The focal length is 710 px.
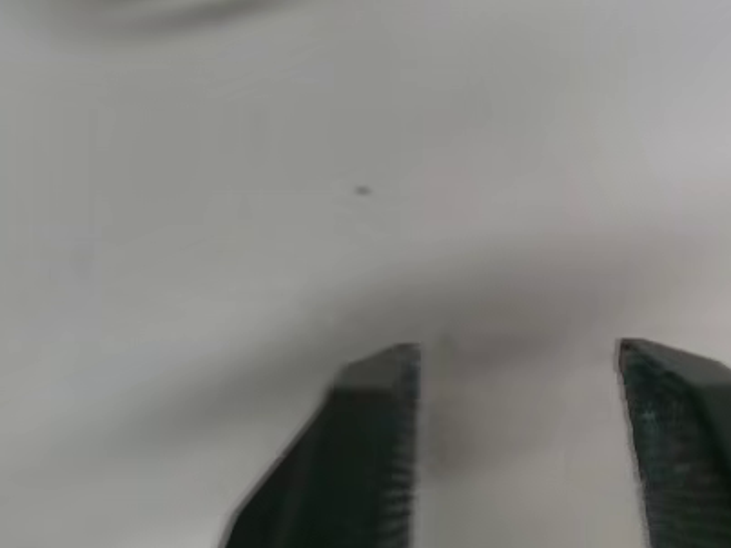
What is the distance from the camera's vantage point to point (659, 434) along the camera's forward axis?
79 mm

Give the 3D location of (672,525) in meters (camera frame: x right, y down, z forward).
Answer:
(0.035, 0.028, 0.075)

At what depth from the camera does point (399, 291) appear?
0.106 m

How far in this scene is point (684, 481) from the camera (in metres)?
0.071

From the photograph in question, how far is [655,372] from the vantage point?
80mm

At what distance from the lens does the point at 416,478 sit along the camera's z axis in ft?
0.274

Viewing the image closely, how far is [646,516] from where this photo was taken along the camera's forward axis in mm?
78

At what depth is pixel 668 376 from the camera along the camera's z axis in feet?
0.250

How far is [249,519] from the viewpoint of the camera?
6.8cm

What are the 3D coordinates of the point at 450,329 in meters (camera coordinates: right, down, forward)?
(0.012, 0.008, 0.101)

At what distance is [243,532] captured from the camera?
0.219ft
